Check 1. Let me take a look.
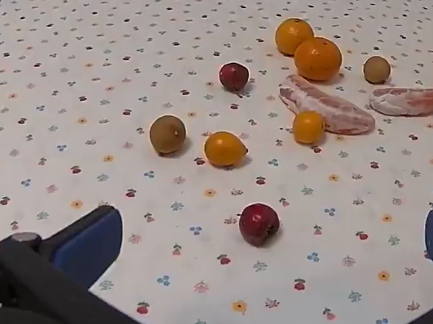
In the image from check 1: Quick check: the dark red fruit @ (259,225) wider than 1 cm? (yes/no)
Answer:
yes
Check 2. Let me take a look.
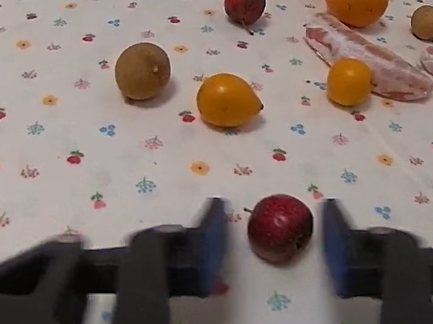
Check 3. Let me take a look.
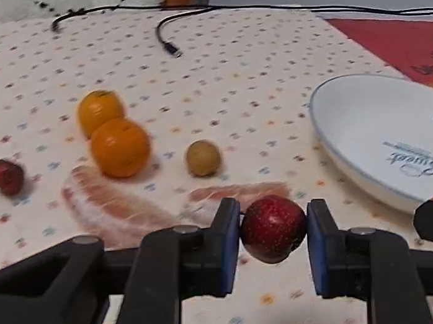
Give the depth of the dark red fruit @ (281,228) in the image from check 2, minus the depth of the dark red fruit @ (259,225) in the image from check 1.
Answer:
-11.2 cm
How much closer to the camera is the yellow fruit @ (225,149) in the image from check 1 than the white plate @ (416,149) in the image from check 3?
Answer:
10.1 cm
